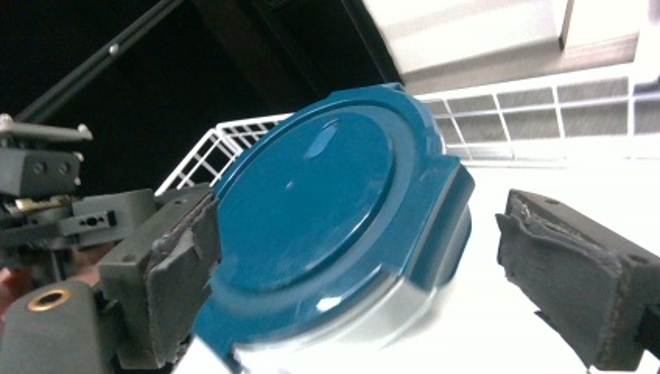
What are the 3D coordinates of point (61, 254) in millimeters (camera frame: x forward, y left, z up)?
(210, 168, -43)

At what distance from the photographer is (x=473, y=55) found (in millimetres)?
1668

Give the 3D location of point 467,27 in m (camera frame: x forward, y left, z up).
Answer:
(1.572, -0.646, 0.744)

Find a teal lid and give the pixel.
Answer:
(327, 211)

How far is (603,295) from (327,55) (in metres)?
1.468

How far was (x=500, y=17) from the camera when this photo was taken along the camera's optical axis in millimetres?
1487

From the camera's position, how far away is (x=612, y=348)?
2.50 inches

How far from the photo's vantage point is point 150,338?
6.8cm

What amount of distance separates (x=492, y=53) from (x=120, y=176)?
5.549 feet

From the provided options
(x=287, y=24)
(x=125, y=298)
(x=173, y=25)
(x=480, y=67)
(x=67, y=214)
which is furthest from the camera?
(x=480, y=67)

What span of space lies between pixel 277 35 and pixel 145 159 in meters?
0.679

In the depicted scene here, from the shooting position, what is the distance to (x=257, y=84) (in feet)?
4.747

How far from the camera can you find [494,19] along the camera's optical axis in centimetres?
150.0

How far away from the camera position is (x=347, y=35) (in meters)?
1.318

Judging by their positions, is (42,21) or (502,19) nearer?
(42,21)

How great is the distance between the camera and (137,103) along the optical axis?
1.049 meters

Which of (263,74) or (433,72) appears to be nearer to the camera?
(263,74)

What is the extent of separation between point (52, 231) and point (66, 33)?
1.057 m
